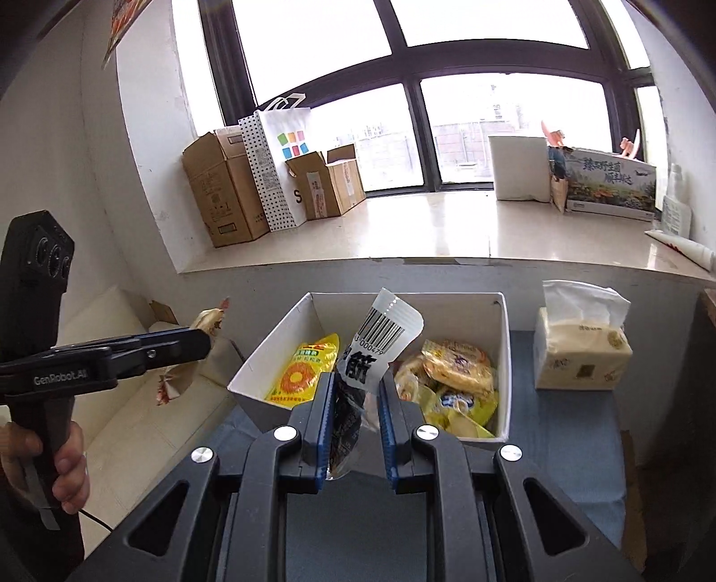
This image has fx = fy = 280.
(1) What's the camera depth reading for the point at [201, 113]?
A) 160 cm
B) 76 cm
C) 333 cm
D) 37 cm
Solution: B) 76 cm
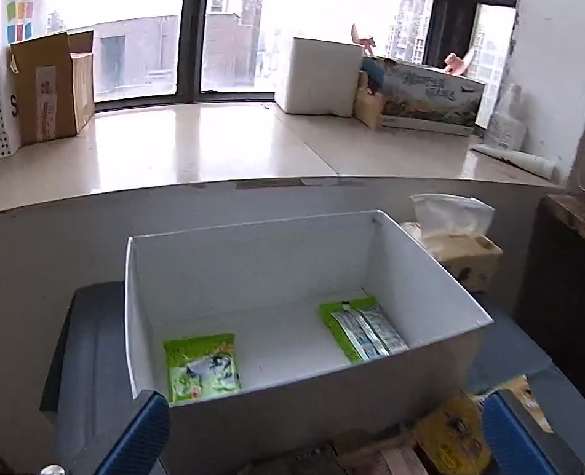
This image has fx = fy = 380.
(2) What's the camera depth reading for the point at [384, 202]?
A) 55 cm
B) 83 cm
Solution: A) 55 cm
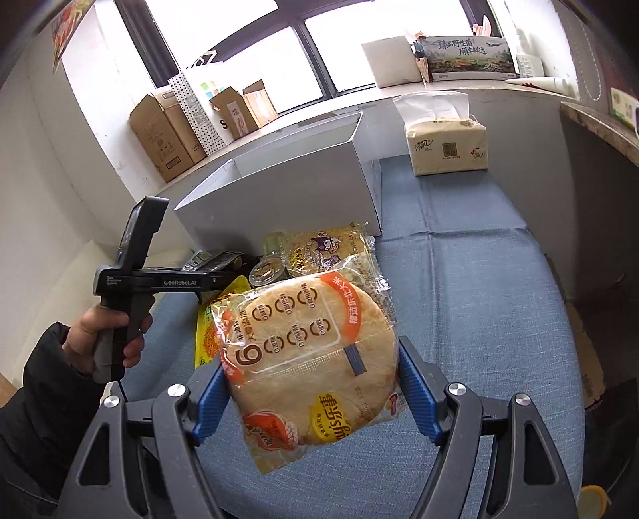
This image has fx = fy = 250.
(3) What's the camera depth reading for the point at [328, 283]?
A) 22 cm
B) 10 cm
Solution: B) 10 cm
